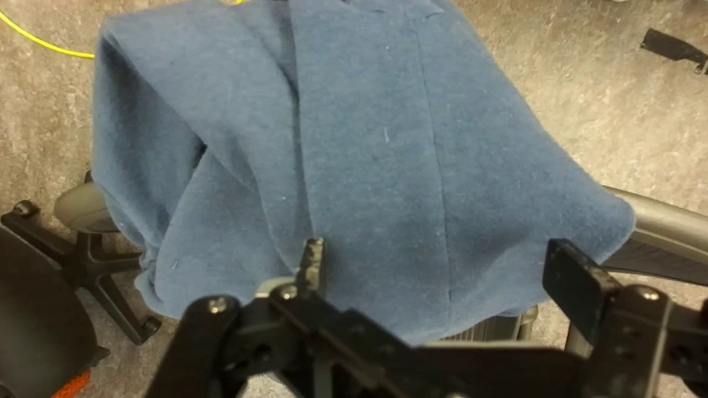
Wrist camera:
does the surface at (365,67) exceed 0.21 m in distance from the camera no
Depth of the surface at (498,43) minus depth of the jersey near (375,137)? About 0.926 m.
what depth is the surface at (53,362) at It's about 0.803 m away.
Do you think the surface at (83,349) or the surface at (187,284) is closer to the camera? I'd say the surface at (187,284).
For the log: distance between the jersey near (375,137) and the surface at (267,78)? Best guess: 0.048 m.
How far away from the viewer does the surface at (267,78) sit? Maybe 0.159 m.
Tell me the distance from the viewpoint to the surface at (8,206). I'd estimate 1.323 m.
